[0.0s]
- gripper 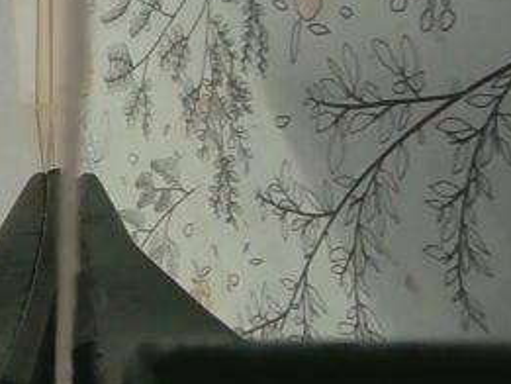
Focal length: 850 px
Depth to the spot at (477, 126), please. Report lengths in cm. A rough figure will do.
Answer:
13cm
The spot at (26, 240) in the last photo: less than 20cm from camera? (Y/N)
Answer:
Y
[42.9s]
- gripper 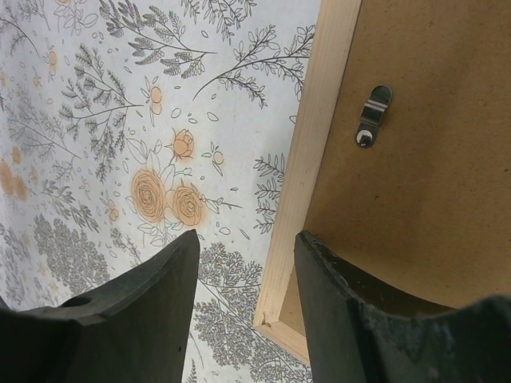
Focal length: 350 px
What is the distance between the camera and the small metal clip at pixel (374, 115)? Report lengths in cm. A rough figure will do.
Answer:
12cm
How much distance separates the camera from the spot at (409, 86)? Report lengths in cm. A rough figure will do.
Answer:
12cm
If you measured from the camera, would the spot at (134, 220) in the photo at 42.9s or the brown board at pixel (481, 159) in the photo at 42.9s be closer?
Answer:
The brown board at pixel (481, 159) in the photo at 42.9s
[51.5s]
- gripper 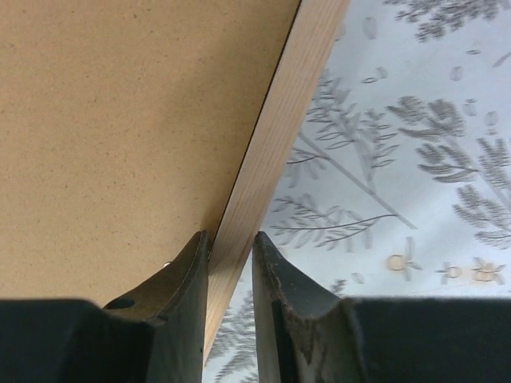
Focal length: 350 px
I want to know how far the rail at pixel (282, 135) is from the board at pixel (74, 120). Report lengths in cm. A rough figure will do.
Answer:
9cm
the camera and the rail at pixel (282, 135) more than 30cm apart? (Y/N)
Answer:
N
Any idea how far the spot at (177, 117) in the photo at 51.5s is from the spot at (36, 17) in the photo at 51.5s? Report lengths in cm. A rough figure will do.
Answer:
7cm
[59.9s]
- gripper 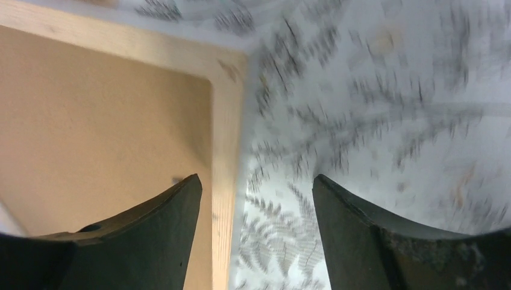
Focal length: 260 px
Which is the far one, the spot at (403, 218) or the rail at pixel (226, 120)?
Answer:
The rail at pixel (226, 120)
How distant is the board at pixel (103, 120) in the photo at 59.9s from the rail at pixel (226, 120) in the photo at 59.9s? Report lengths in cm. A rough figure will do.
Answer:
10cm
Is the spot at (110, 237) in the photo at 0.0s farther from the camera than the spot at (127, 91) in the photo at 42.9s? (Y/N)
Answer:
N
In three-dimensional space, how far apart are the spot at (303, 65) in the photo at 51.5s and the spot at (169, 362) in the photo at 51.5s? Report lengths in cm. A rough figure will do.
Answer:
11cm
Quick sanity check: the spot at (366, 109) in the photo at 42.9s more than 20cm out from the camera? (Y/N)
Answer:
N
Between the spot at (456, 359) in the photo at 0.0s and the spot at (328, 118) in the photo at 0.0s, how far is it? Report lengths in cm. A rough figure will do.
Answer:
13cm
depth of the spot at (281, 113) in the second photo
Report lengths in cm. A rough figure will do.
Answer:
17cm
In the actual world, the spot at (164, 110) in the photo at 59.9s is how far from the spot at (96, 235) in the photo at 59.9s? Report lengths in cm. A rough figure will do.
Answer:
9cm
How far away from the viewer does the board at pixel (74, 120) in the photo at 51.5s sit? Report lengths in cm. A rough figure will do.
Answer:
14cm
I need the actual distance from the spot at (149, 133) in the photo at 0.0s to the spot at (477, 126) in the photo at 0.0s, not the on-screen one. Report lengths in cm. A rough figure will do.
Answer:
12cm
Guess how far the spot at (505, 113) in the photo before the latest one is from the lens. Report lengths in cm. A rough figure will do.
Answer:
15cm
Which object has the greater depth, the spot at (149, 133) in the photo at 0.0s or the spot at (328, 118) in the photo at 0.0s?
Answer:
The spot at (149, 133) in the photo at 0.0s
